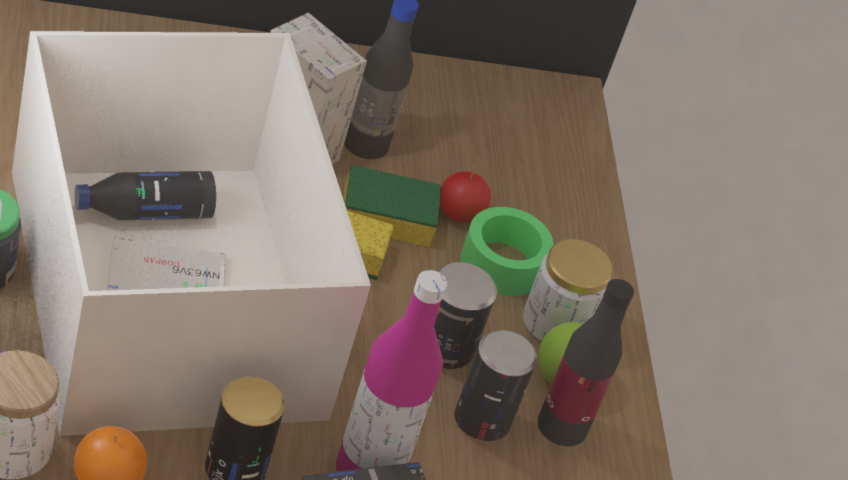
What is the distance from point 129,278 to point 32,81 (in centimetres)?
24.9

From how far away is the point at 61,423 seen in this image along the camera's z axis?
2.24 meters

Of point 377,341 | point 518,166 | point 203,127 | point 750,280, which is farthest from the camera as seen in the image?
point 750,280

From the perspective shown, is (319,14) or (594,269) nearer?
(594,269)

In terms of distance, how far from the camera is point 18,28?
269.4cm

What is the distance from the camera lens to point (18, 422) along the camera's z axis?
2.13 m

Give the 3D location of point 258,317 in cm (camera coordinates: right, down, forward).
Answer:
(-17.1, 8.0, 219.4)

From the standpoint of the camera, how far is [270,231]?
99.87 inches

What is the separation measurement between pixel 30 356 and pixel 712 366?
1.63 m

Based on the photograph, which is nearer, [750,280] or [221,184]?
[221,184]

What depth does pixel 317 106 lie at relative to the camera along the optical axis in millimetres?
2538

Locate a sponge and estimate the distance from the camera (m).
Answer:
(395, 202), 2.566 m

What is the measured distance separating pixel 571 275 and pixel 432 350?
0.34 metres

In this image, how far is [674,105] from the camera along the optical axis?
4010 mm

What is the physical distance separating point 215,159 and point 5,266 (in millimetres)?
333

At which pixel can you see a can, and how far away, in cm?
(245, 430), 217.4 cm

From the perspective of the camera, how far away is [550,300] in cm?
246.5

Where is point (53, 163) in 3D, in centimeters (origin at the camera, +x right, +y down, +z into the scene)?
(-39.2, -8.1, 224.3)

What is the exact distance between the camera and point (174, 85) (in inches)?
97.15
